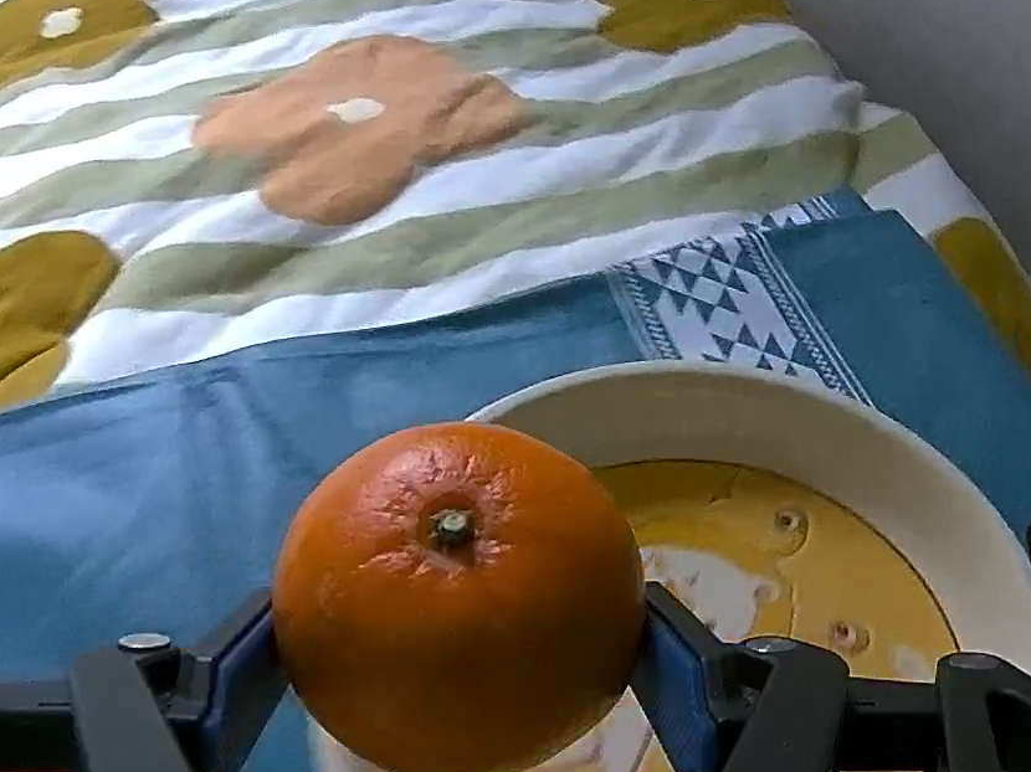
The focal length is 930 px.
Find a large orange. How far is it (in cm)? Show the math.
Location: (458, 580)
Edges: (273, 601), (641, 601)
Size in the image = 641 − 273 = 368 px
Actual size ≈ 5.0 cm
Depth = focal length × actual size ÷ size in the image = 930 × 5.0 ÷ 368 = 12.6 cm
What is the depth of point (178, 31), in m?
0.927
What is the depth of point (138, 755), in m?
0.079
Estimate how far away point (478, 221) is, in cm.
70.2
